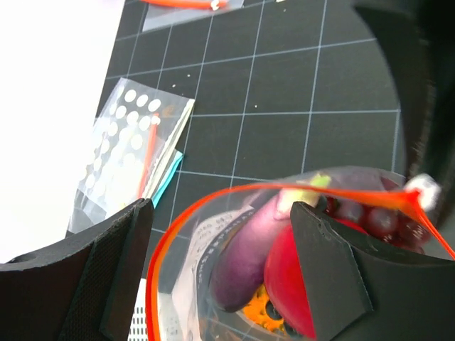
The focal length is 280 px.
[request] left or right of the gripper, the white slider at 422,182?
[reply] right
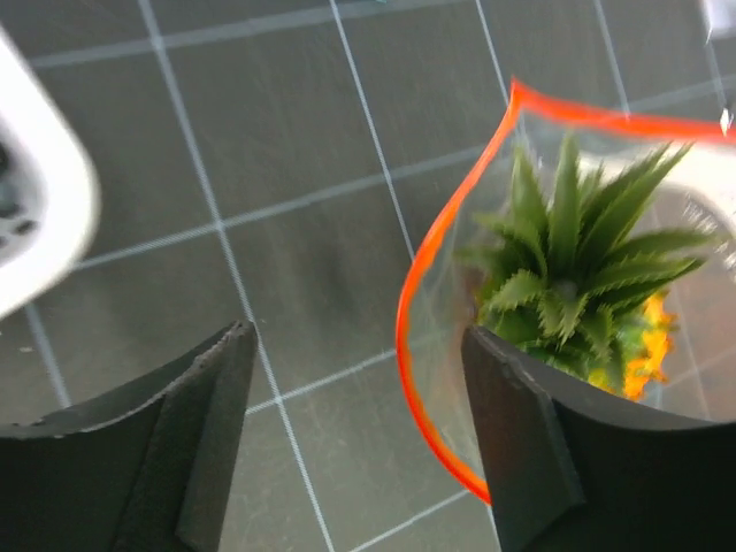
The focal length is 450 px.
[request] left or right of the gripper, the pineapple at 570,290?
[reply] right
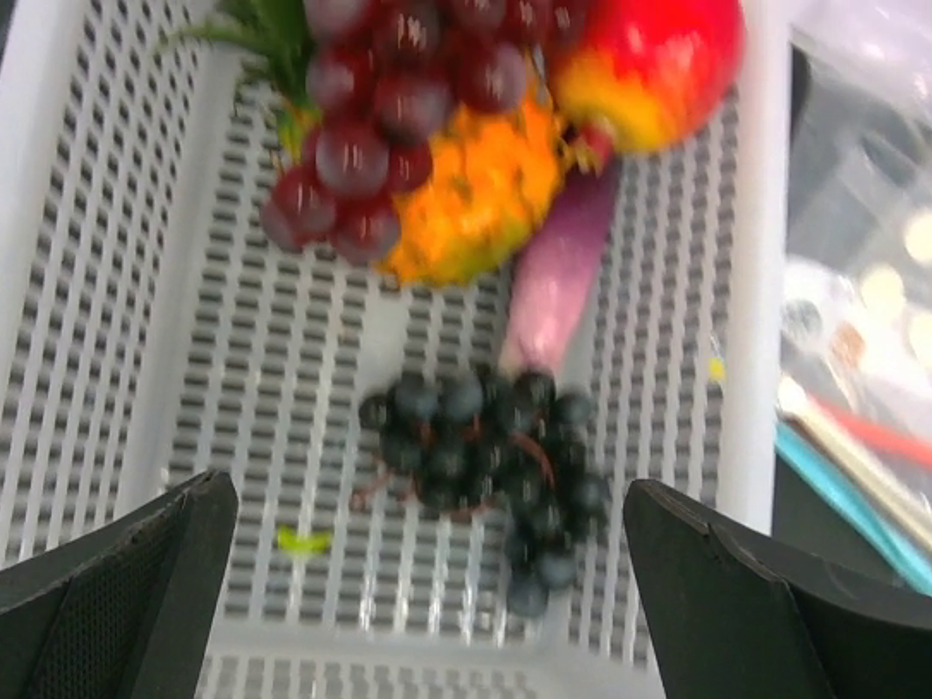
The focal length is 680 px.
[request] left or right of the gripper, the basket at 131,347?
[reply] left
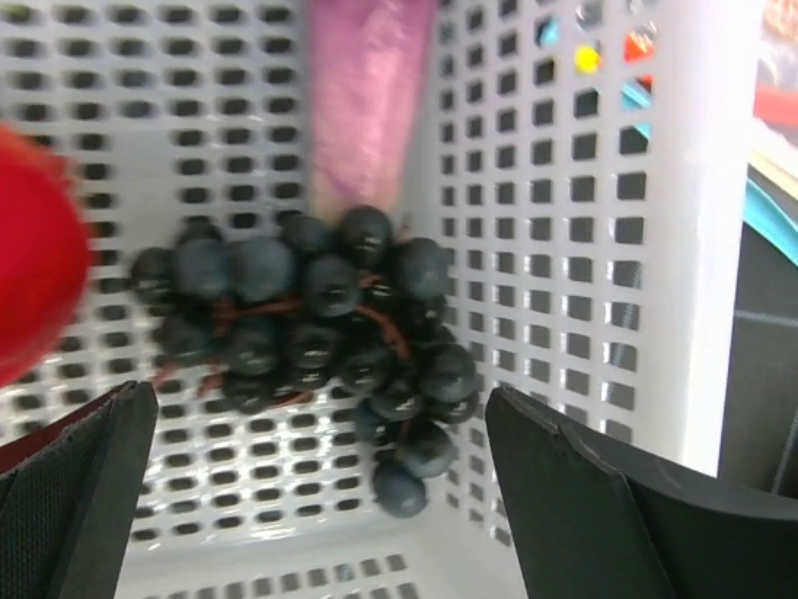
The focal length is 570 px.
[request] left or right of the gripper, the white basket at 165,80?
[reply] left
